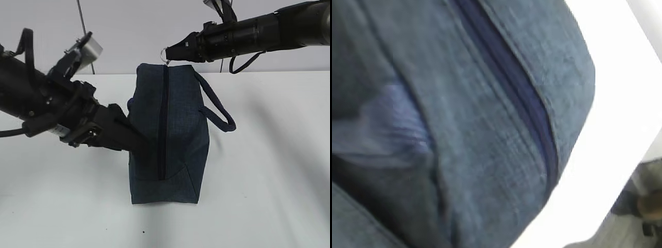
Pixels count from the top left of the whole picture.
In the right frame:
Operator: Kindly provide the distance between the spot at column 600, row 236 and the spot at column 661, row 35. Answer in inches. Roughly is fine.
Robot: From the spot at column 600, row 236 to the spot at column 661, row 35 it is 29 inches.
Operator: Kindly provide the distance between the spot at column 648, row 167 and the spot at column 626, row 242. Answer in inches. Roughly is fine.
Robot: From the spot at column 648, row 167 to the spot at column 626, row 242 it is 11 inches.
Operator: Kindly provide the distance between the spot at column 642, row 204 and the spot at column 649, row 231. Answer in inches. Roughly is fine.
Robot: From the spot at column 642, row 204 to the spot at column 649, row 231 it is 4 inches.
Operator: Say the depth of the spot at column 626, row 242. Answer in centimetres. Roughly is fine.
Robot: The spot at column 626, row 242 lies at roughly 117 centimetres from the camera.
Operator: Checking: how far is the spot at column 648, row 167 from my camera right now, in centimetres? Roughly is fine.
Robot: The estimated depth of the spot at column 648, row 167 from the camera is 126 centimetres.
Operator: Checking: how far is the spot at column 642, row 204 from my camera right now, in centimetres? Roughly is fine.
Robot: The camera is separated from the spot at column 642, row 204 by 117 centimetres.
